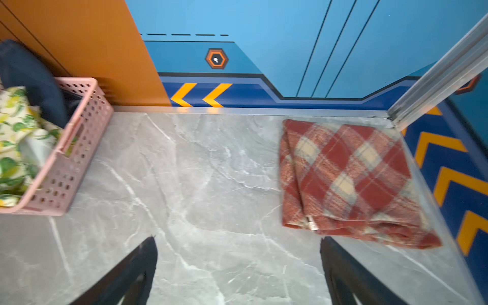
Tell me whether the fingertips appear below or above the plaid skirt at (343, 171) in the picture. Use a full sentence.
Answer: In the picture, the fingertips are below the plaid skirt at (343, 171).
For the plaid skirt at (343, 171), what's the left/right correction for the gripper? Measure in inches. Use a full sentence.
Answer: The left-right offset of the plaid skirt at (343, 171) with respect to the end effector is 7.6 inches to the right.
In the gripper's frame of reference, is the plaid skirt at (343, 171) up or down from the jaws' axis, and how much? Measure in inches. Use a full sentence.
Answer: The gripper's vertical error to the plaid skirt at (343, 171), expressed in its own frame, is 3.5 inches down.
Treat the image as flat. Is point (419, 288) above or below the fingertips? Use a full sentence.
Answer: In the image, point (419, 288) is below the fingertips.
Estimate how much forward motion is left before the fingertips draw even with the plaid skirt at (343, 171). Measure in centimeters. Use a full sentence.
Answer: In the pointing direction, the distance still to close between the jaws and the plaid skirt at (343, 171) is 19.5 centimeters.
